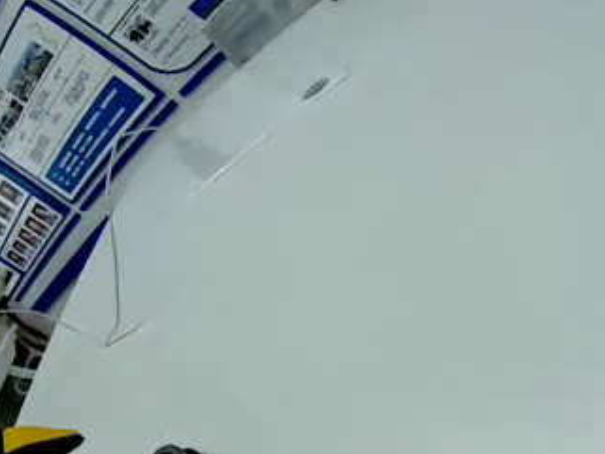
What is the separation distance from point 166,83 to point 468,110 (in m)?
2.211

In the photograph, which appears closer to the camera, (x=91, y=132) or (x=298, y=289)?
(x=298, y=289)

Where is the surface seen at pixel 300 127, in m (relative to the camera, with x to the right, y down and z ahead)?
(0.001, -0.105, 0.413)

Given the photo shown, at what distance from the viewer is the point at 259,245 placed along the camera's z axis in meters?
0.309

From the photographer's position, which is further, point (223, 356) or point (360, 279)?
point (223, 356)

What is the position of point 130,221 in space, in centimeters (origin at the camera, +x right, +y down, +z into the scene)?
(-34.0, -1.8, 74.8)

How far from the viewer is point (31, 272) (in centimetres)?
298.0

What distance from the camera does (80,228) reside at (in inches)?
107.66

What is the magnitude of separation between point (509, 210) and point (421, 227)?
0.050m

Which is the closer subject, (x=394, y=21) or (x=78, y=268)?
(x=394, y=21)

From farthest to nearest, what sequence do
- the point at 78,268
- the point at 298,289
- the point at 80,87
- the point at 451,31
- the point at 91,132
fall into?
the point at 78,268 → the point at 91,132 → the point at 80,87 → the point at 451,31 → the point at 298,289

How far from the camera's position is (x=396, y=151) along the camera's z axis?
0.858ft

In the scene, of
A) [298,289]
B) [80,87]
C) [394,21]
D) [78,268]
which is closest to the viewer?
[298,289]

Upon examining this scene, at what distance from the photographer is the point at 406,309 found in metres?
0.174

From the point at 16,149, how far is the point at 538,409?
9.889 feet

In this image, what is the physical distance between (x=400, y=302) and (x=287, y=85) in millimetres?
458

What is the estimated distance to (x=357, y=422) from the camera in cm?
15.0

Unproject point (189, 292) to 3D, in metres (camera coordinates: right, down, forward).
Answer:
(-0.101, 0.058, 0.342)

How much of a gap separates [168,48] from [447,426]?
2281 millimetres

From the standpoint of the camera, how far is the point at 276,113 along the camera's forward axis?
1.650 feet

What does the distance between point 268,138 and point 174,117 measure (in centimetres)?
203.0

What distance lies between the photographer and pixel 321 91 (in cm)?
44.0

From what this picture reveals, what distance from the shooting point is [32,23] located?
67.88 inches
